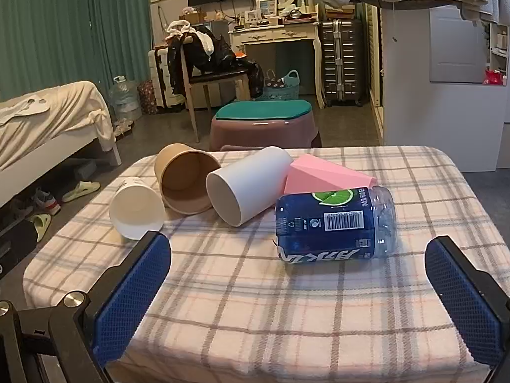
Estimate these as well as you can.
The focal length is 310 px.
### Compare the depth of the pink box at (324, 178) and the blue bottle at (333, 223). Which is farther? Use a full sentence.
Of the pink box at (324, 178) and the blue bottle at (333, 223), the one sitting further away is the pink box.

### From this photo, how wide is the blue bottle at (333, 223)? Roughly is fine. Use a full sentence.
Side to side, the width of the blue bottle at (333, 223) is about 7 cm.

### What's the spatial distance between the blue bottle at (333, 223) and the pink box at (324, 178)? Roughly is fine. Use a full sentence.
The segment joining the blue bottle at (333, 223) and the pink box at (324, 178) has a length of 8 cm.

